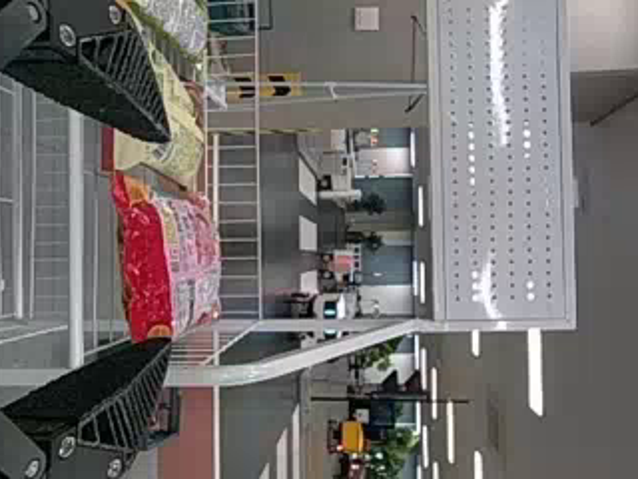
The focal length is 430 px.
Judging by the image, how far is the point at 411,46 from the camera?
7.298 ft

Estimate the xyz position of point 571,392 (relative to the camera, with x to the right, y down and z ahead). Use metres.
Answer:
(1.961, 1.187, 3.265)

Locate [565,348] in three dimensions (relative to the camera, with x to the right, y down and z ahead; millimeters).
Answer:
(1973, 871, 3369)

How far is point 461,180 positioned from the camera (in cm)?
59.2

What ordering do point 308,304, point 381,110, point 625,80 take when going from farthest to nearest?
1. point 308,304
2. point 381,110
3. point 625,80

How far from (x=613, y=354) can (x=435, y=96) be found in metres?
2.849

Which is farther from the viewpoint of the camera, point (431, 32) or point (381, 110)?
point (381, 110)

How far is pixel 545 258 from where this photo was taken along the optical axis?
583mm

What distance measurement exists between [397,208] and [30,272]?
30.515ft

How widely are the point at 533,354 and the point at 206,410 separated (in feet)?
9.719

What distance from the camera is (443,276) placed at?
23.25 inches

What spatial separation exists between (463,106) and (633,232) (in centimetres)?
243.2

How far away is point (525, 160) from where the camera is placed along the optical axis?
0.589 meters

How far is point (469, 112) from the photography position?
1.948 ft

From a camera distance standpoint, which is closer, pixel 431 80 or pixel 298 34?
pixel 431 80

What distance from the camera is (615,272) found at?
261.2cm

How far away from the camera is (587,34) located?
2.081 meters

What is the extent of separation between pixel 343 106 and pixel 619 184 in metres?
1.738

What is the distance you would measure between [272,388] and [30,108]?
4858mm

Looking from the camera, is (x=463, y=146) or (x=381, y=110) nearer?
(x=463, y=146)

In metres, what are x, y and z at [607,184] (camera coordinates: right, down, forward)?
(1.834, -0.349, 2.658)

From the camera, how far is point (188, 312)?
0.412 meters

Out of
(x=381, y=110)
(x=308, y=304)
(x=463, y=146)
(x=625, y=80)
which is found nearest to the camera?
(x=463, y=146)
